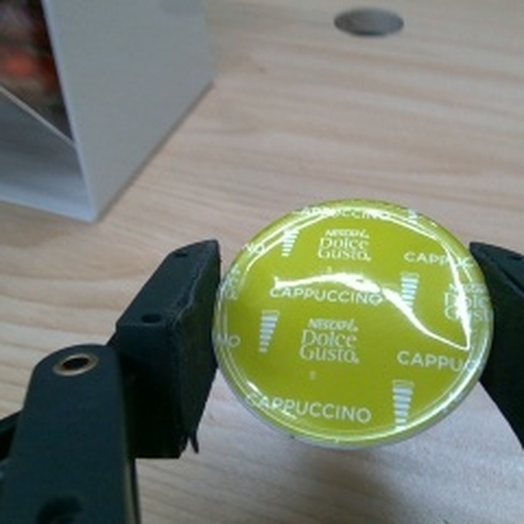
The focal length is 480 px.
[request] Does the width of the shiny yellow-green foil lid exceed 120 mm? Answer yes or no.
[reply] no
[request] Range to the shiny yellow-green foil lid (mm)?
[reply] Roughly 90 mm.
